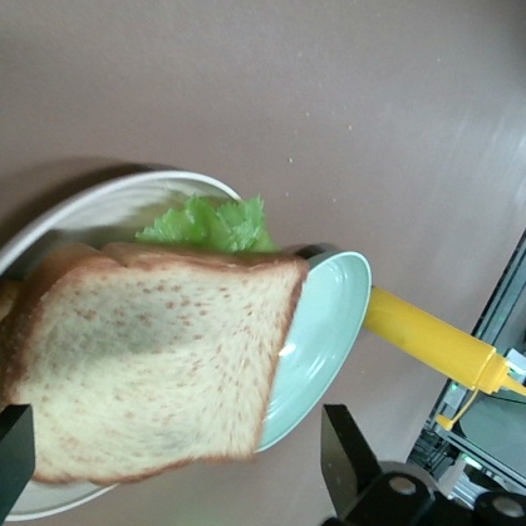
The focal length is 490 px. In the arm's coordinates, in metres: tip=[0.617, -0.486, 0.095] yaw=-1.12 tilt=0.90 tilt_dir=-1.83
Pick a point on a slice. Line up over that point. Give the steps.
Slice: at (139, 349)
Where the gripper would land: (90, 328)
Error right in the image ≈ 0.017 m
Error up in the image ≈ -0.022 m
Image right, in the arm's axes = (cos(yaw), sin(yaw)) = (cos(-1.12), sin(-1.12)) = (0.436, -0.900)
Image up, in the arm's axes = (-sin(yaw), cos(yaw)) = (0.900, 0.436)
Move = error right · image right + error up · image up = 0.017 · (0.436, -0.900) + (-0.022) · (0.900, 0.436) = (-0.012, -0.025) m
Target = tip + move = (0.617, -0.486) + (-0.012, -0.025) = (0.605, -0.511) m
Distance to move = √((-0.012)² + (-0.025)²) = 0.028 m
Lined up to begin with (within 0.02 m)? 0.028 ≥ 0.02, so no
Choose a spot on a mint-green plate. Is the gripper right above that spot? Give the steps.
Mint-green plate: at (333, 305)
Where the gripper would land: (90, 328)
Error right in the image ≈ 0.259 m
Error up in the image ≈ -0.190 m (as if seen from straight overhead; perspective puts the point's pixel above the landing spot)
Image right, in the arm's axes = (cos(yaw), sin(yaw)) = (cos(-1.12), sin(-1.12)) = (0.436, -0.900)
Image up, in the arm's axes = (-sin(yaw), cos(yaw)) = (0.900, 0.436)
Move = error right · image right + error up · image up = 0.259 · (0.436, -0.900) + (-0.190) · (0.900, 0.436) = (-0.058, -0.316) m
Target = tip + move = (0.617, -0.486) + (-0.058, -0.316) = (0.559, -0.802) m
Distance to move = √((-0.058)² + (-0.316)²) = 0.321 m
Lined up (within 0.02 m)? 0.321 ≥ 0.02, so no
